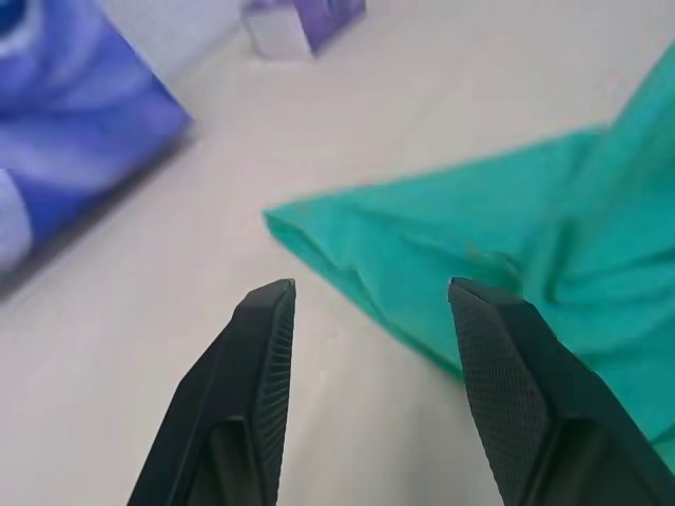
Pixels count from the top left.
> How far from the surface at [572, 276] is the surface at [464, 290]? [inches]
about 3.8 inches
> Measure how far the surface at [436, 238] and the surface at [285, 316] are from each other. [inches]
about 5.4 inches
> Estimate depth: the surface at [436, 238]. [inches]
about 8.2 inches
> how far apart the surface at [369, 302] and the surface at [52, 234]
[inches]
about 11.0 inches
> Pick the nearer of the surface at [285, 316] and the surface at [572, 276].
the surface at [285, 316]
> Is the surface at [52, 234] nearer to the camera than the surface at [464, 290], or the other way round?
the surface at [464, 290]
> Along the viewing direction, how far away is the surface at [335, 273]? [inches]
about 8.7 inches
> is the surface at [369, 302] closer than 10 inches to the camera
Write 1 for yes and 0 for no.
1
